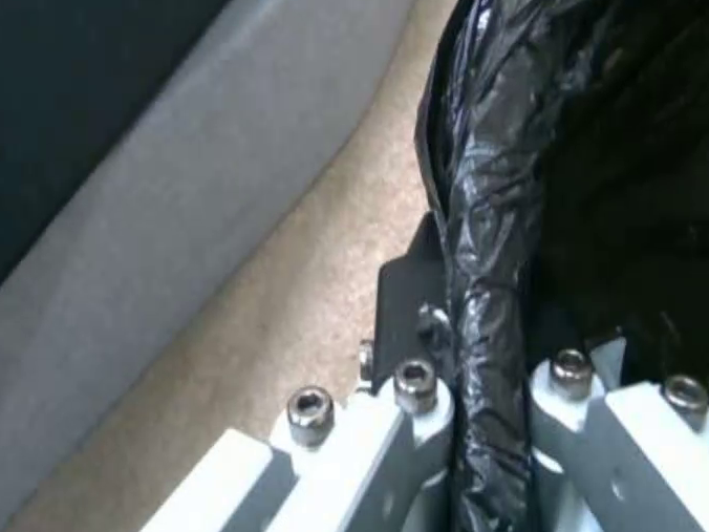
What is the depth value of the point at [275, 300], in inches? Roughly 20.7 inches
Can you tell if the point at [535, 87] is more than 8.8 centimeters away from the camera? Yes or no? Yes
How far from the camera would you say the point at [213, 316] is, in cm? Roughly 53.2 centimeters
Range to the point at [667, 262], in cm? Roughly 18.6 centimeters
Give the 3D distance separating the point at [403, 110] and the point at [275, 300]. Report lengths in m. Roughly 0.237 meters
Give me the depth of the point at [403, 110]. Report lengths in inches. Roughly 24.3 inches
